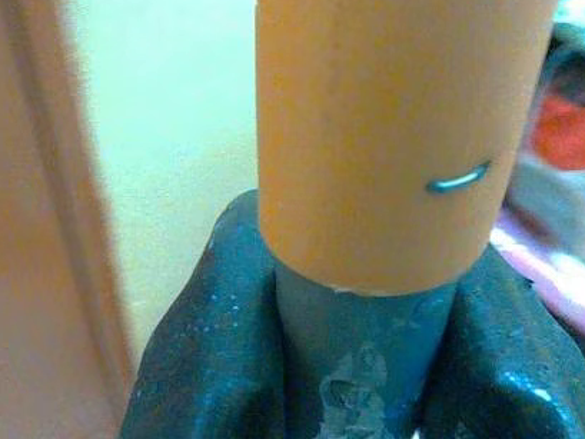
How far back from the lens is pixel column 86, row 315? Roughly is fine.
That's 69 centimetres.
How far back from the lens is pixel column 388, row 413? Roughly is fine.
That's 7 centimetres.
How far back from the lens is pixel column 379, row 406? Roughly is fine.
That's 7 centimetres.
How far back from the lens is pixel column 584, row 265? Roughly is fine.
That's 65 centimetres.
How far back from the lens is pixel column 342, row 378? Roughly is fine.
That's 7 centimetres.
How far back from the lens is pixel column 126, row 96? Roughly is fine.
That's 55 centimetres.
